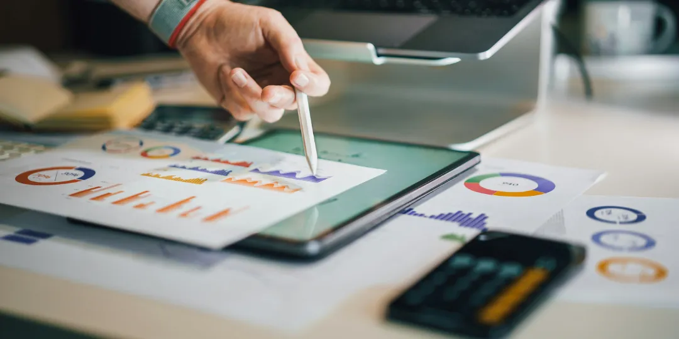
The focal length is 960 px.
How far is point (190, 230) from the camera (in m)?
0.670
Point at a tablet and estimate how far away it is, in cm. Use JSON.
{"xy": [358, 198], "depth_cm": 74.0}
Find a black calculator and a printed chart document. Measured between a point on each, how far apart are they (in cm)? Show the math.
Black calculator: at (193, 123), depth ≈ 100.3 cm
Printed chart document: at (507, 196), depth ≈ 78.2 cm
Difference in the image plane ≈ 29.7 cm
Depth difference = 100.3 - 78.2 = 22.1 cm
Straight-line distance = sqrt(difference in the image plane^2 + depth difference^2) = sqrt(29.7^2 + 22.1^2) = 37.0 cm
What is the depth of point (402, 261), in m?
0.669
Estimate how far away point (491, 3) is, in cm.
99.6
